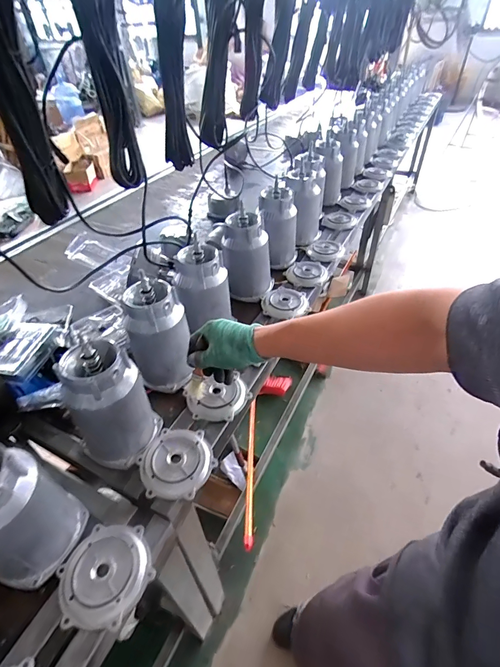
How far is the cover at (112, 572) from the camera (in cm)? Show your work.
Opposite edges: (114, 524), (114, 632)
Actual size: about 15.6 cm
Apparent size = 632 - 524 = 108 px
Focal length: about 360 px
Distance from the camera = focal length * actual size / apparent size = 360 * 15.6 / 108 = 52.0 cm
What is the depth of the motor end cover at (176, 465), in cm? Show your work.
Opposite edges: (138, 465), (214, 465)
Actual size: about 13.6 cm
Apparent size = 214 - 138 = 76 px
Distance from the camera = focal length * actual size / apparent size = 360 * 13.6 / 76 = 64.4 cm
